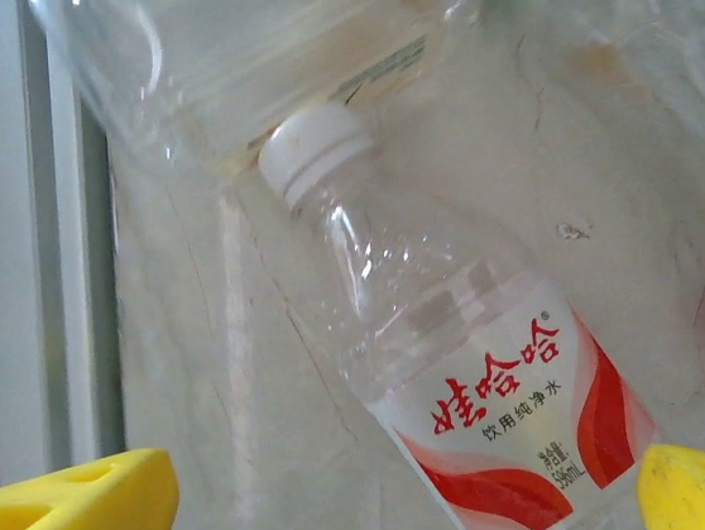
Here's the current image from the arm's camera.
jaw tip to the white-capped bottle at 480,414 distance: 27 mm.
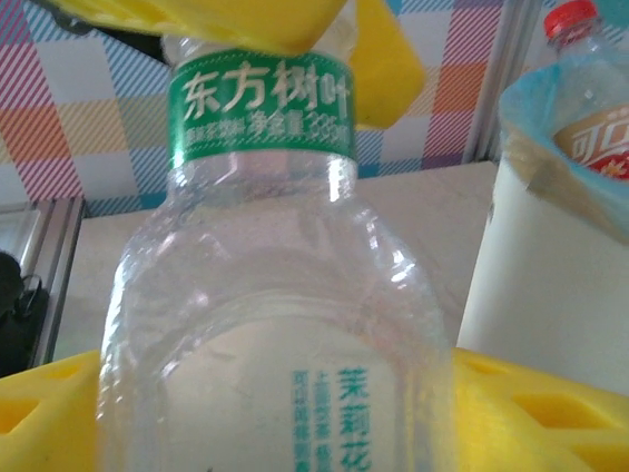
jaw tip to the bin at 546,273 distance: 186 mm.
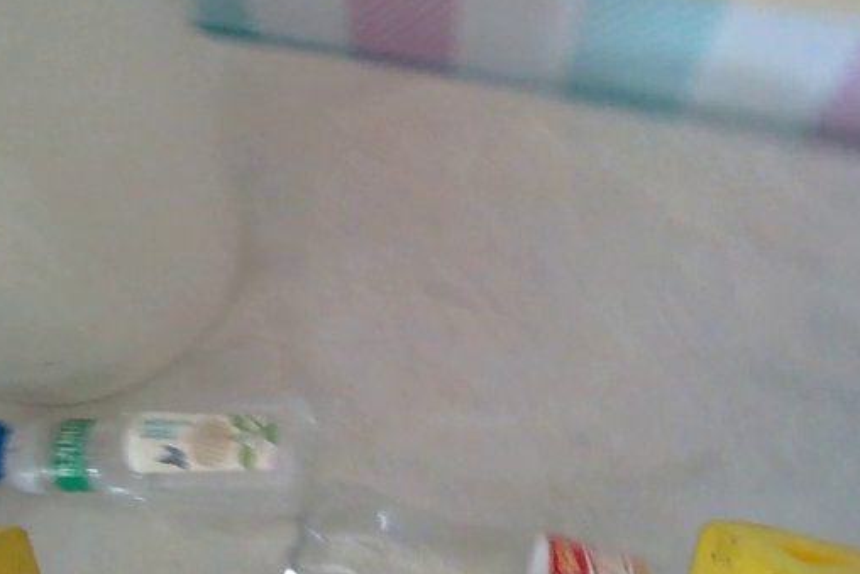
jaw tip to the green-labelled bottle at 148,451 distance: 261 mm.
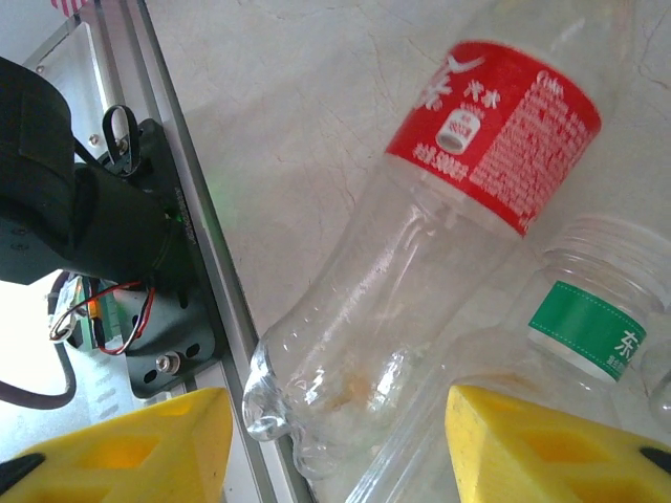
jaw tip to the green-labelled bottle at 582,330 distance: 87 mm.
